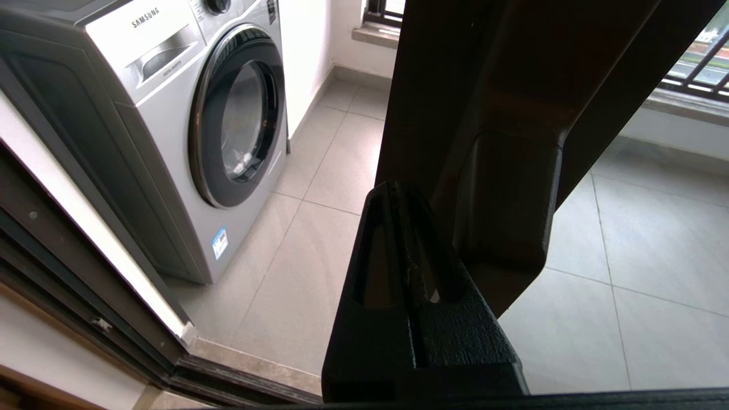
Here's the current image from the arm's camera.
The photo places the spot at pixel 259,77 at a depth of 107 centimetres.
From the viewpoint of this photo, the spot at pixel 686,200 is 163 centimetres away.
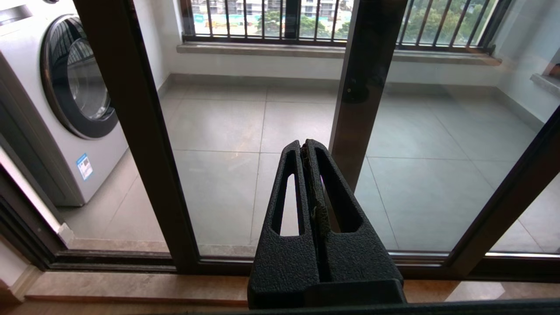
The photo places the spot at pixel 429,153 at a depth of 69 centimetres.
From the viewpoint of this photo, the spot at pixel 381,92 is 58 centimetres away.
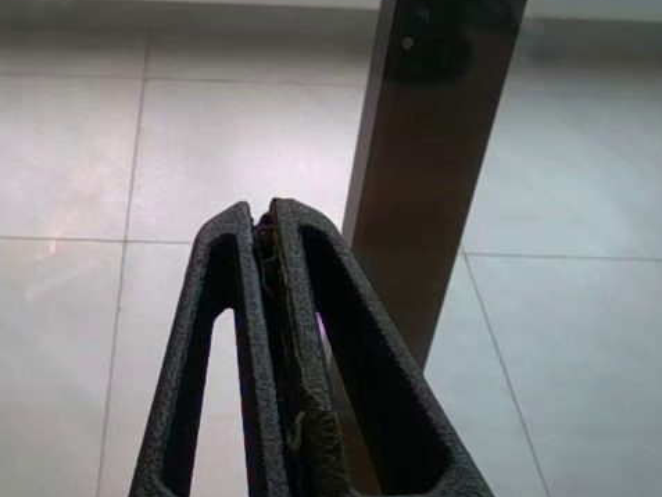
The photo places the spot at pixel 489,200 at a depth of 70 centimetres.
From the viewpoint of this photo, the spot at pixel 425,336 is 79 centimetres away.
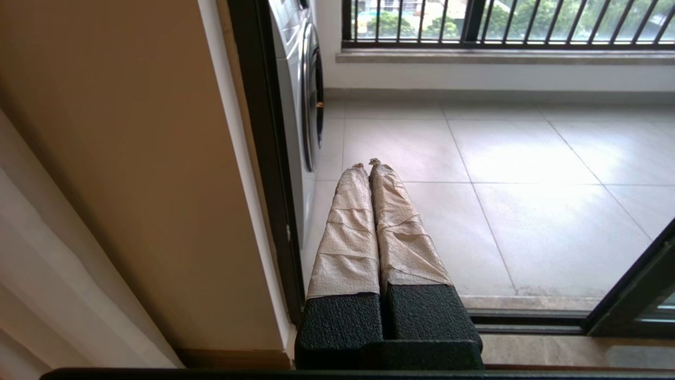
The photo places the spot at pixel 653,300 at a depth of 94 centimetres.
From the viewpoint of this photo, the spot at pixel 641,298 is 95 centimetres away.
